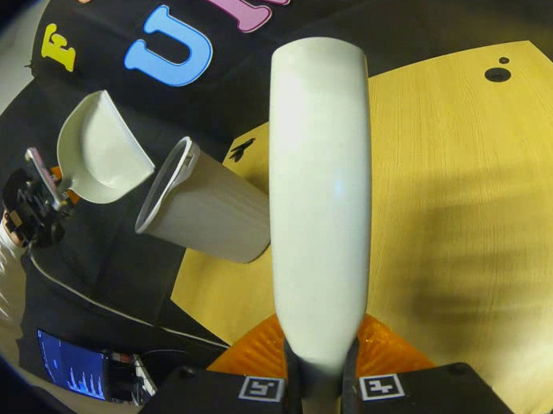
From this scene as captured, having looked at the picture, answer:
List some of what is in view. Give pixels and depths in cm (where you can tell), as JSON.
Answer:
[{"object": "desktop", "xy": [504, 214]}, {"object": "broom", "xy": [321, 191], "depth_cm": 7.9}, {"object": "lit screen", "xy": [72, 374]}, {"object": "dustpan", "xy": [99, 148]}]

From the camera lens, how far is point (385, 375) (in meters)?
0.058

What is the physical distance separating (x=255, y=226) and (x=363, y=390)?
0.417 meters

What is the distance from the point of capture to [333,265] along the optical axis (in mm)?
80

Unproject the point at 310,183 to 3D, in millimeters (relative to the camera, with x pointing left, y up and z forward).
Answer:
(-11, 8, 79)

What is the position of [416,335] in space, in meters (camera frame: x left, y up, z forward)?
(-0.154, -0.171, 0.224)

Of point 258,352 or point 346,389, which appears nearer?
point 346,389

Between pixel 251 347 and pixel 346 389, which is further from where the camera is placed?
pixel 251 347

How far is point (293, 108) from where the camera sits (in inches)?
3.10

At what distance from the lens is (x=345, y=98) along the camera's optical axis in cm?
7.6

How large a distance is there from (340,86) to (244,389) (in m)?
0.113

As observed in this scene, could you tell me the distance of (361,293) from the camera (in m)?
0.085

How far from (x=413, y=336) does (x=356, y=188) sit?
262 mm

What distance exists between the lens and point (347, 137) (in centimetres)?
7.7

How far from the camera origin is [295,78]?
0.254ft

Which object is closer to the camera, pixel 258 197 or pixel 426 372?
pixel 426 372

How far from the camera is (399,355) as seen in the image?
7.5 cm
